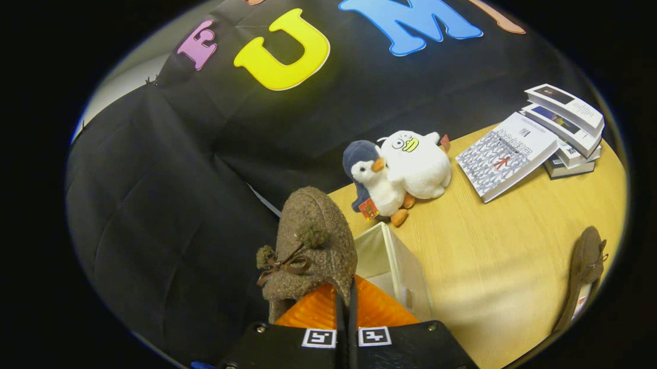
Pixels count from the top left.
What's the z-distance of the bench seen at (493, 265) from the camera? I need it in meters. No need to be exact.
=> 0.22
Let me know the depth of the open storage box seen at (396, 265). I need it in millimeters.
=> 210
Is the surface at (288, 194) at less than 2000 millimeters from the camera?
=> Yes.
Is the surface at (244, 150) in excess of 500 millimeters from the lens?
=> Yes.
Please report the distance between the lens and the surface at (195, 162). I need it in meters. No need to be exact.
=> 0.76
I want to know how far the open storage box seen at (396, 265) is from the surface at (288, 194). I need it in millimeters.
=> 789
